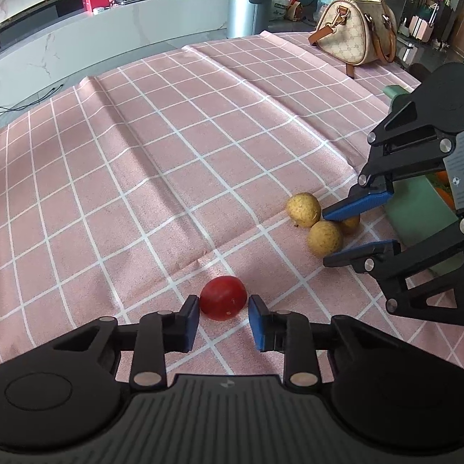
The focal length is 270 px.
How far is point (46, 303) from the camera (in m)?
0.159
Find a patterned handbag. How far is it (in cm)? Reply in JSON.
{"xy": [355, 30], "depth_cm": 29.7}
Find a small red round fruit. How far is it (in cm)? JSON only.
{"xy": [223, 298], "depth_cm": 15.2}
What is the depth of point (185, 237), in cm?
18.7
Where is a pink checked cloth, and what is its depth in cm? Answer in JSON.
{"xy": [153, 160], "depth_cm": 22.5}
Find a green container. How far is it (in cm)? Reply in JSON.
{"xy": [414, 211], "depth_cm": 15.2}
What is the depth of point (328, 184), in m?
0.221
